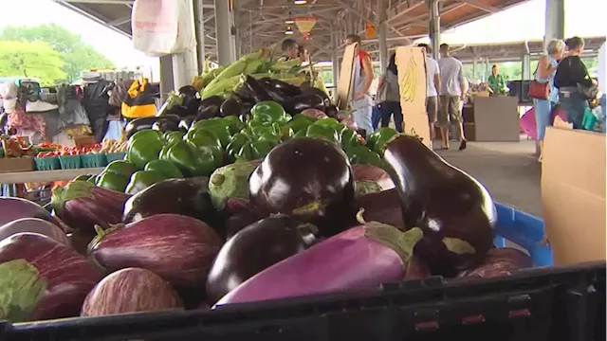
I need the depth offset of the blue plastic crate at pixel <523, 233> relative to the dark purple eggplant at pixel <441, 206>, please. 23.2 cm.
Hey, which is nearer the camera, the point at <588, 218> or the point at <16, 210>? The point at <588, 218>.
Looking at this photo, what's the depth of the long purple eggplant at pixel <336, 265>? 94.0 cm.
